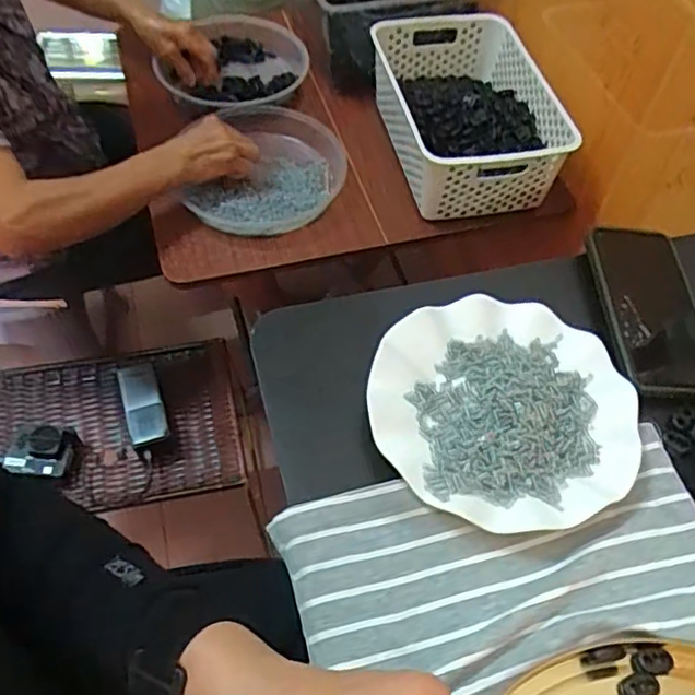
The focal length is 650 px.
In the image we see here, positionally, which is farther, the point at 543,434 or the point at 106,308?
the point at 106,308

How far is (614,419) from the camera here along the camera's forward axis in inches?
17.75

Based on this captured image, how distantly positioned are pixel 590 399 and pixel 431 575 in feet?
0.580

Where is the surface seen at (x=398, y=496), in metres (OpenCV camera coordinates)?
(0.033, 0.097, 0.417)

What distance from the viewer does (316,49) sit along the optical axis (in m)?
1.099

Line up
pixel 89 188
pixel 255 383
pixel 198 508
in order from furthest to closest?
pixel 255 383, pixel 198 508, pixel 89 188

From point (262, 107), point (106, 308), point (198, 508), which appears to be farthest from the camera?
point (106, 308)

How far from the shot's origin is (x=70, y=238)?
0.771 meters

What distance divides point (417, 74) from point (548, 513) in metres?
0.817

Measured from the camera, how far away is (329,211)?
0.876 metres

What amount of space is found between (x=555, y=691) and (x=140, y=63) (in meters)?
1.073

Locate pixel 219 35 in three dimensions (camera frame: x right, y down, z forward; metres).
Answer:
(-0.215, -0.521, 1.119)

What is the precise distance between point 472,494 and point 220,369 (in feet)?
2.084

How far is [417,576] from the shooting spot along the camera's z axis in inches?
15.61

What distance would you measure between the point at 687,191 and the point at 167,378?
0.722m

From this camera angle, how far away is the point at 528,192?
34.50 inches

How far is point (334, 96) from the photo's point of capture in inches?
43.06

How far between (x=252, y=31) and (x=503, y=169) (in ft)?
1.732

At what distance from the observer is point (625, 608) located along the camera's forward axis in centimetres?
38.7

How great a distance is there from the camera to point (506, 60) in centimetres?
99.9

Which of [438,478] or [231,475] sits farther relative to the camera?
[231,475]

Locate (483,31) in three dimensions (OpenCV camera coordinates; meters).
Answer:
(0.205, -0.474, 0.997)

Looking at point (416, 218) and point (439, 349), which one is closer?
point (439, 349)
